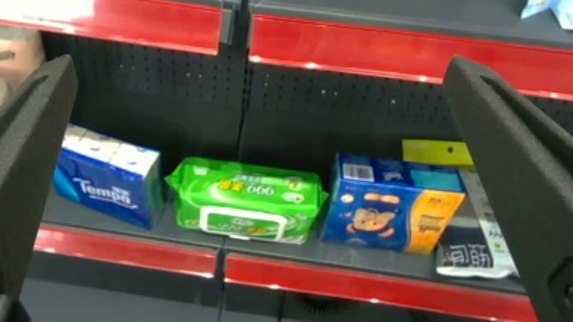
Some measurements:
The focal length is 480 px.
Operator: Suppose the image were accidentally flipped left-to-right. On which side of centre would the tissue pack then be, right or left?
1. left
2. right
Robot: 1
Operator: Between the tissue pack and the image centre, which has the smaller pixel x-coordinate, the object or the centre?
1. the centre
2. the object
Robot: 1
